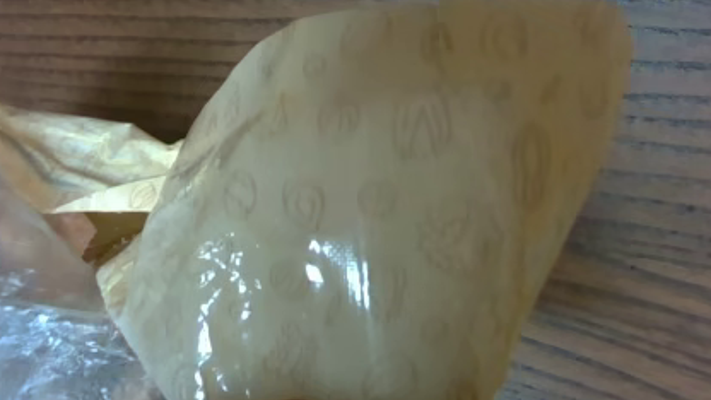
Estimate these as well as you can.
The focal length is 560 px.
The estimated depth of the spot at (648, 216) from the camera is 17 cm.
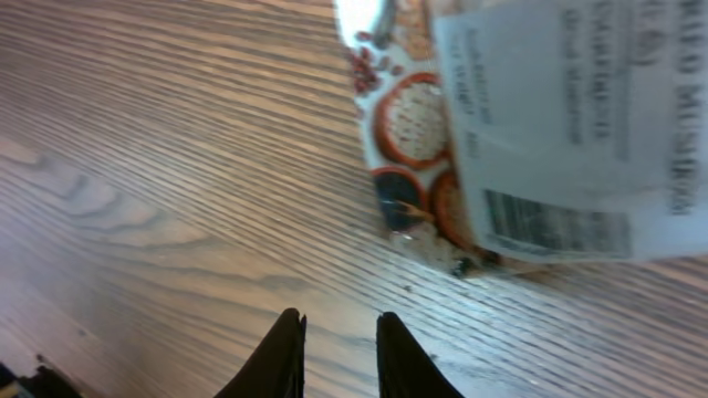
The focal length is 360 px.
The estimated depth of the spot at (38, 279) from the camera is 26 cm.
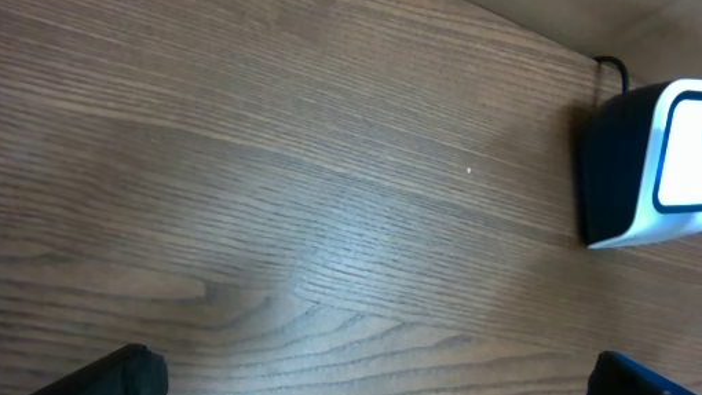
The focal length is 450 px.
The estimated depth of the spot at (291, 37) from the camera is 31 cm.
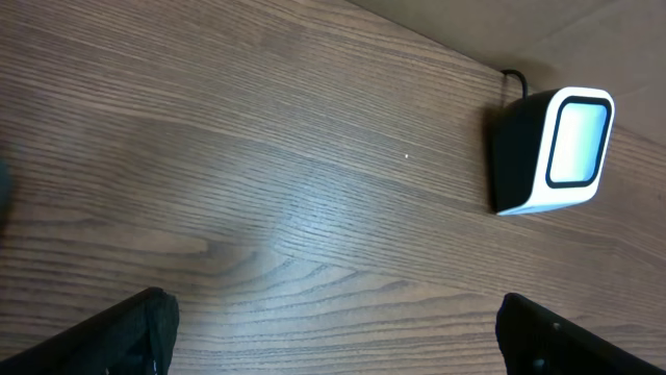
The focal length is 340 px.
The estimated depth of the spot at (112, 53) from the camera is 26 cm.
